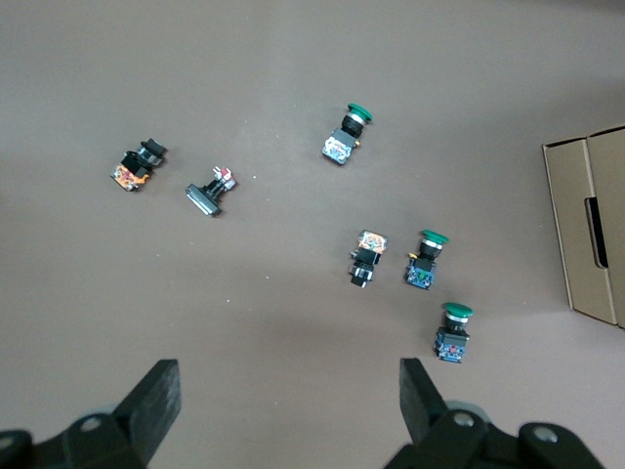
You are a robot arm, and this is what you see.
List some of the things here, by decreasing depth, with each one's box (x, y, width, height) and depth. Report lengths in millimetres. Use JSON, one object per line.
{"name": "small toy figure", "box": [434, 303, 40, 59], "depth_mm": 521}
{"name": "small toy figure", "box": [350, 230, 38, 57], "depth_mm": 520}
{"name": "small toy figure", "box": [404, 230, 45, 59], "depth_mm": 517}
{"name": "small toy figure", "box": [110, 139, 57, 53], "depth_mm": 513}
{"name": "small toy figure", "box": [186, 166, 50, 51], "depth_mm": 512}
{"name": "small toy figure", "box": [322, 104, 50, 61], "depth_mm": 506}
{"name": "cardboard box", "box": [543, 126, 82, 201], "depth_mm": 455}

